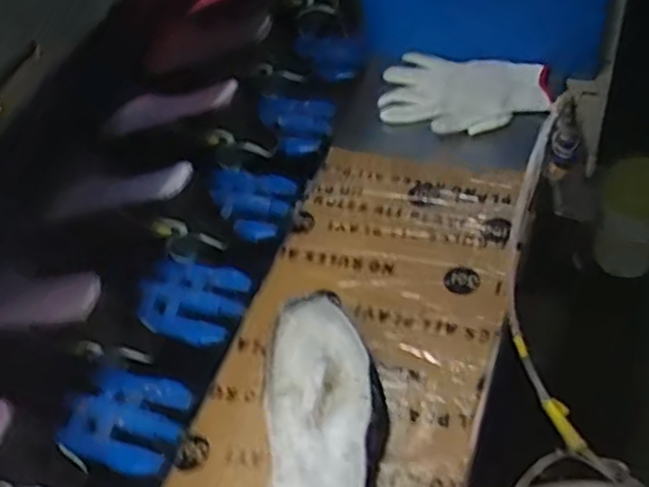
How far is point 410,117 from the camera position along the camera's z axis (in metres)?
0.84

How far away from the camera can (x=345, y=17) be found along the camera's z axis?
1012mm

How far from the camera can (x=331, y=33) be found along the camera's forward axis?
101.3 centimetres

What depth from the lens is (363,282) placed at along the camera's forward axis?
700 mm

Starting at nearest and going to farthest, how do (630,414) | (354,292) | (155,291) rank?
1. (354,292)
2. (155,291)
3. (630,414)

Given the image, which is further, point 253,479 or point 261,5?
point 261,5

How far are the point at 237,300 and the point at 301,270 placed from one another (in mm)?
91

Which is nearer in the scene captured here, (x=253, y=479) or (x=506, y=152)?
(x=253, y=479)

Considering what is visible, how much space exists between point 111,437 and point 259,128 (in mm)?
375

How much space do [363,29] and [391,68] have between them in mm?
174

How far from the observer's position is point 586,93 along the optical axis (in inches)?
33.90

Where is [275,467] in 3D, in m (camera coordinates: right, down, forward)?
(-0.038, 0.173, 0.561)

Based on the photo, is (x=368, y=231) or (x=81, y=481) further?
(x=368, y=231)

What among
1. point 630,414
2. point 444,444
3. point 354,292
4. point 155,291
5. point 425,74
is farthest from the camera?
point 630,414

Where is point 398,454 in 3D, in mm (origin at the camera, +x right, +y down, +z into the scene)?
(60, 170, 586)

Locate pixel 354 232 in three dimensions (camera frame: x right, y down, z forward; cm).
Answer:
(3.1, -1.1, 74.4)

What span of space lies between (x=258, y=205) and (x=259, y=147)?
0.223ft

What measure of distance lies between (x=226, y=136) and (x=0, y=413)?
1.280ft

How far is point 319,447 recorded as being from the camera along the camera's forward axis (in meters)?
0.56

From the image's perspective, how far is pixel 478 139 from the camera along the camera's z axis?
806 mm

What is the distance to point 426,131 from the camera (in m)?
0.81

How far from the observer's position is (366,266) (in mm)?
708

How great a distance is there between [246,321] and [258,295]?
0.03 meters
